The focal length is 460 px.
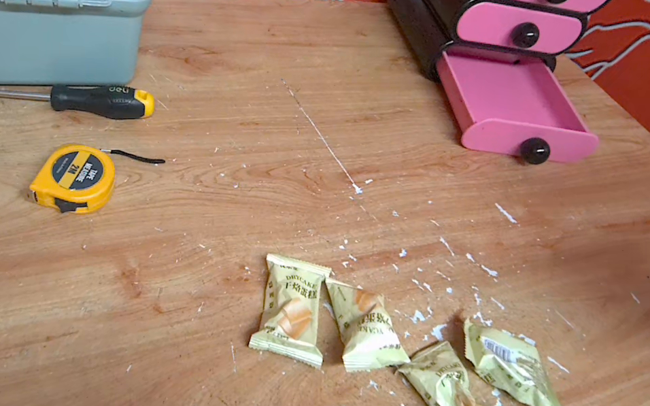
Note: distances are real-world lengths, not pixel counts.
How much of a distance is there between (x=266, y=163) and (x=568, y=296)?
0.31 meters

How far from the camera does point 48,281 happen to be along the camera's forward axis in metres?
0.31

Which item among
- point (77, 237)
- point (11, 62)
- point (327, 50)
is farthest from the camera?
point (327, 50)

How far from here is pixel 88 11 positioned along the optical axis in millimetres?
361

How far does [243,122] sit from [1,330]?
0.964ft

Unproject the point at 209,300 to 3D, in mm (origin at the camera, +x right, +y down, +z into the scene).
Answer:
(-92, 71, 349)

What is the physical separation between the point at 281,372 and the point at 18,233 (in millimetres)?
225

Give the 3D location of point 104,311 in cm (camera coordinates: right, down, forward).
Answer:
(-16.2, 7.4, 31.3)

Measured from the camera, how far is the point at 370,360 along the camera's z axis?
347mm

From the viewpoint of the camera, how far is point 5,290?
29.4 cm

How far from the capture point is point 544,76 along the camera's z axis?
707mm

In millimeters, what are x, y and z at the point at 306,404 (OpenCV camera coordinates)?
(-16, 132, 331)

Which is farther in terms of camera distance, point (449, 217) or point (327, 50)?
point (327, 50)

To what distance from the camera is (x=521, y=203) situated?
0.56m

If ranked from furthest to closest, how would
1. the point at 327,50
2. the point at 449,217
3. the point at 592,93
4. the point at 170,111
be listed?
the point at 592,93, the point at 327,50, the point at 449,217, the point at 170,111

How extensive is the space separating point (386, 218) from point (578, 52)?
26.53 inches

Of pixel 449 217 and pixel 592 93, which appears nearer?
pixel 449 217

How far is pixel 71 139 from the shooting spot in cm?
39.2

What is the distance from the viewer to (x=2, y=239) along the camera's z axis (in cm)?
31.3

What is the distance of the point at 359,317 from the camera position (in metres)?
0.36

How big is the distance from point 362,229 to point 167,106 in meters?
0.23

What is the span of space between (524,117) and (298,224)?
0.39m
